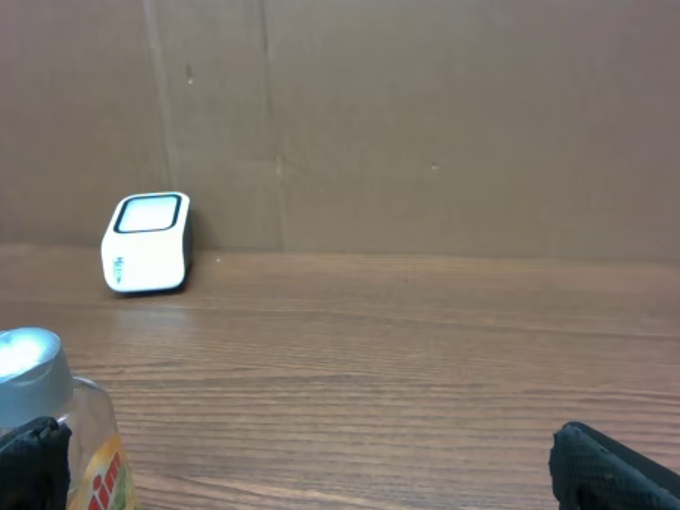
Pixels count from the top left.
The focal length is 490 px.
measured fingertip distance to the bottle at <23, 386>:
12.5 cm.
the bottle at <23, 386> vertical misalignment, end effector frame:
3.5 cm down.
